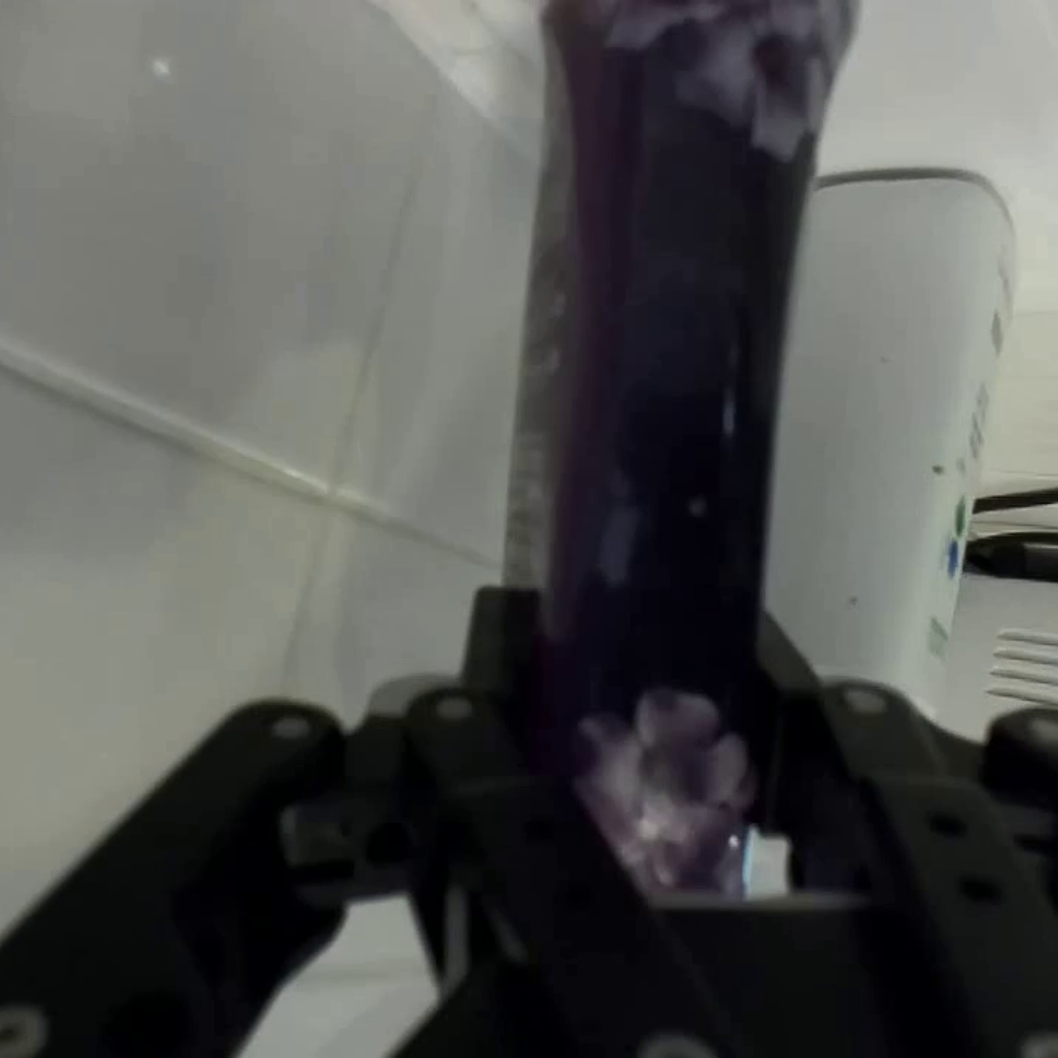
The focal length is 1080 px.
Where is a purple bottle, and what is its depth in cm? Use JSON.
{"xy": [689, 78], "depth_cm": 12.1}
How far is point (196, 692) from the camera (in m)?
0.227
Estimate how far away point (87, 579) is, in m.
0.204
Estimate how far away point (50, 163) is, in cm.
19.0
